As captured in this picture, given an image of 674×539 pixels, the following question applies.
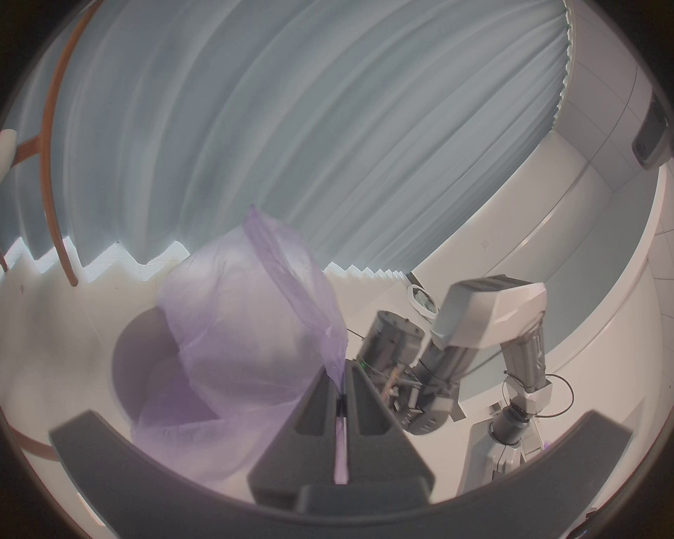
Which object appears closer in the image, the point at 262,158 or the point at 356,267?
the point at 262,158

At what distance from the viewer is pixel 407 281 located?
196.1 centimetres

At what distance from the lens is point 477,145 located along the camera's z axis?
26.01 inches

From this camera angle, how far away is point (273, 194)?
0.535m

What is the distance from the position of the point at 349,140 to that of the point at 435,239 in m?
1.396

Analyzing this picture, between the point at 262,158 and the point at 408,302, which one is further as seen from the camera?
the point at 408,302

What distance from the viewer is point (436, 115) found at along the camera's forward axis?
1.508 ft

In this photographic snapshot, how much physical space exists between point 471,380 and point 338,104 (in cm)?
158.6

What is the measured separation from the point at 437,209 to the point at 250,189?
1.085m

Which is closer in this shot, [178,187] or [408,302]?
[178,187]

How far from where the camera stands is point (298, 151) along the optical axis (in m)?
0.459

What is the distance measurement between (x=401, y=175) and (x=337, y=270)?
65.3 cm

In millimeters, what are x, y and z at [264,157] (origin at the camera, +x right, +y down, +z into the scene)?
(-196, -306, 419)

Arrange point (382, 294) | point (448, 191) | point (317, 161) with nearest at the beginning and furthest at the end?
point (317, 161)
point (448, 191)
point (382, 294)

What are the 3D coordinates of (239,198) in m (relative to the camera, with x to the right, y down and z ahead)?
(-0.282, -0.209, 0.465)

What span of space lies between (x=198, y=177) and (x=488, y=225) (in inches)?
87.41

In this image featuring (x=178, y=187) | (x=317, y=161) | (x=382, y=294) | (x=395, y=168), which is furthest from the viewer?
(x=382, y=294)

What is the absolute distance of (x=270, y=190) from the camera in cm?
52.6

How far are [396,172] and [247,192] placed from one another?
1.809 ft

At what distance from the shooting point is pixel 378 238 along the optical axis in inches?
39.63

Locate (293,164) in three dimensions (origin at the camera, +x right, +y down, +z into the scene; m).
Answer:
(-0.127, -0.312, 0.481)

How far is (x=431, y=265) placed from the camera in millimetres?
1882

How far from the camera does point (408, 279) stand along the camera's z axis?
6.647 feet
